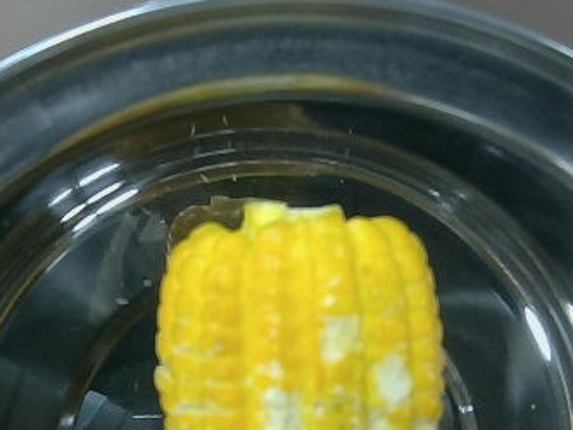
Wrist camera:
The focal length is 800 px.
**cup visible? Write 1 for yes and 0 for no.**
0

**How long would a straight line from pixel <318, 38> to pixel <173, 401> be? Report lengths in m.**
0.081

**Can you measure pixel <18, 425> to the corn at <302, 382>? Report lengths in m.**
0.132

